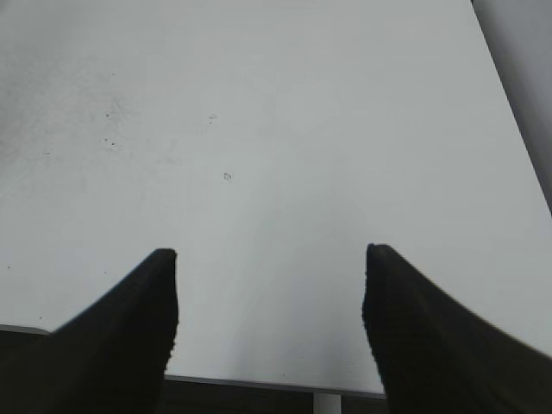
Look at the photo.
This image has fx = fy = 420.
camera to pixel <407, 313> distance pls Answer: Approx. 0.089 m.
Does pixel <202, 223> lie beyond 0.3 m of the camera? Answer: Yes.
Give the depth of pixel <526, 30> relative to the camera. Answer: Approx. 0.553 m.
